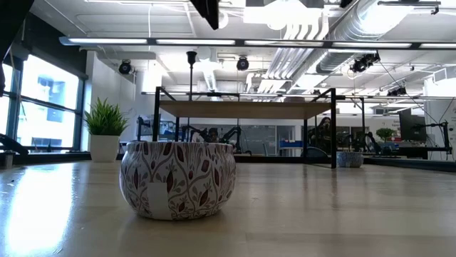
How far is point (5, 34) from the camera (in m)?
0.383
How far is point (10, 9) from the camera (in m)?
0.376
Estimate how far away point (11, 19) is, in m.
0.384
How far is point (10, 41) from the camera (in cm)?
39.4
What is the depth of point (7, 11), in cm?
37.4
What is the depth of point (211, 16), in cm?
43.1
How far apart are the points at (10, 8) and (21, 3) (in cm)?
2.0
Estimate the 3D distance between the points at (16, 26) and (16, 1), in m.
0.040
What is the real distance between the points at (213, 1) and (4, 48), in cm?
36.5
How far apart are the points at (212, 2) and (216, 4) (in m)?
0.009
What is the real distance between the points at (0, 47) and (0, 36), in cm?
1.7
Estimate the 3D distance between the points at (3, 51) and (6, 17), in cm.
5.6
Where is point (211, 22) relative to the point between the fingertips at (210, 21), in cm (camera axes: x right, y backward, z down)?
-0.1, -2.9, -1.1
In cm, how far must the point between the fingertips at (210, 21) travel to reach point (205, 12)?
3.4
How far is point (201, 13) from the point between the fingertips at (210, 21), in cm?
3.4
